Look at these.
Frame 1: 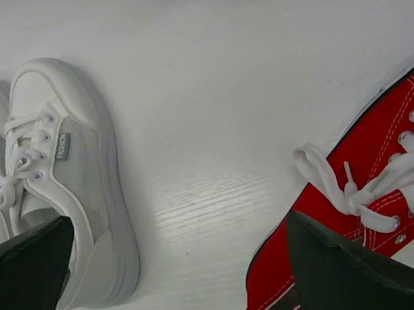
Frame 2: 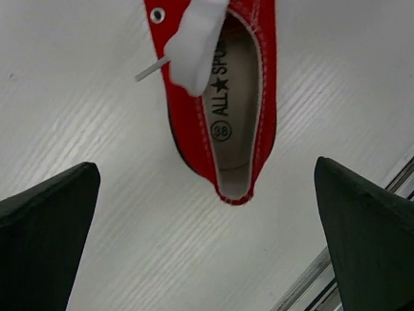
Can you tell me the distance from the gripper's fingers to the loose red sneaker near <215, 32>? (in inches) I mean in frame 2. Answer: Approximately 2.1 inches
